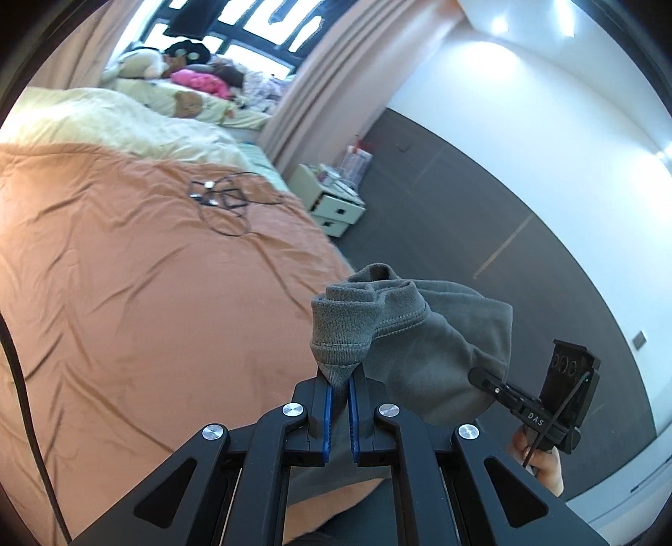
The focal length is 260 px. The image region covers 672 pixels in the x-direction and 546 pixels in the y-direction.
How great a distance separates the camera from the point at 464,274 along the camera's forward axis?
4.377 ft

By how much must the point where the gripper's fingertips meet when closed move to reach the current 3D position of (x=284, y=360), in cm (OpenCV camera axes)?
(-10.4, 10.5, 36.8)

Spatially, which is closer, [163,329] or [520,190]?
[163,329]

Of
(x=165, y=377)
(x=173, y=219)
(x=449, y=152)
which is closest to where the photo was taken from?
(x=165, y=377)

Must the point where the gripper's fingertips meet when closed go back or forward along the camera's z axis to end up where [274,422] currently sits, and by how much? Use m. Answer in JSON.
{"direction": "back", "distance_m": 0.060}

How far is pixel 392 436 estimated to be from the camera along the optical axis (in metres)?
0.069

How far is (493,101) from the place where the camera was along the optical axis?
1050 mm

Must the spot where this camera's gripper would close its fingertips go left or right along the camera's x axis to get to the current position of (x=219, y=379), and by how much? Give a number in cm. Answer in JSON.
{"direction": "left", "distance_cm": 19.9}

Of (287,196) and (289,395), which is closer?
(289,395)

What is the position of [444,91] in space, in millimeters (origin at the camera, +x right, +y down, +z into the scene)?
(731, -1352, 1240)

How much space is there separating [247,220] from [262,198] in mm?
182

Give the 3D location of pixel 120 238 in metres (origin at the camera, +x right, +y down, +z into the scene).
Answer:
(-0.492, -0.119, 0.422)

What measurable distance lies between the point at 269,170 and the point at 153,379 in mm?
1122

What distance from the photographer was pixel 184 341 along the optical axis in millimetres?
395

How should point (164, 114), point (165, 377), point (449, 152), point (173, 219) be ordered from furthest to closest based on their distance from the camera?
point (449, 152)
point (164, 114)
point (173, 219)
point (165, 377)

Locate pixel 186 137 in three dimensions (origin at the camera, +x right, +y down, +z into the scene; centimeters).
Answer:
(-59.7, -60.8, 76.2)

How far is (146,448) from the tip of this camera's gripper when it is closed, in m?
0.341

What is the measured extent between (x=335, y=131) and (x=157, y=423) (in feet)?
5.843

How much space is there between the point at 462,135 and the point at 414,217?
25.34 inches

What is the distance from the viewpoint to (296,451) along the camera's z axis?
64 mm

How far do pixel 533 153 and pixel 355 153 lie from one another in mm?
1169

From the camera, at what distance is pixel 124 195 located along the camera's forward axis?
0.490m

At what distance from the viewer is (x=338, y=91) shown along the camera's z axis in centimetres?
125.8

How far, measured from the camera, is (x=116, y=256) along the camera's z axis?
1.289ft

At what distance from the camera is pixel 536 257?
1047 mm

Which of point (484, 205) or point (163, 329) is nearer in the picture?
point (163, 329)

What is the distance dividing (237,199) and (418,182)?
3.806 feet
